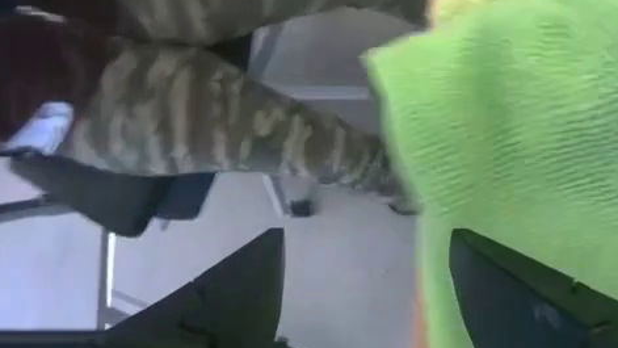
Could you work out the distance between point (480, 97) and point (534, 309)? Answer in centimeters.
5.6 cm
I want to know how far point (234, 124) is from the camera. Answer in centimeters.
50.9 cm
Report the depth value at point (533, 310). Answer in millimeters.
68 mm
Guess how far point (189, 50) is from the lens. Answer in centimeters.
49.6 cm
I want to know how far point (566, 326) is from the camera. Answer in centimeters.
6.1 cm
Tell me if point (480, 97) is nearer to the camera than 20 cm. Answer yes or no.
Yes
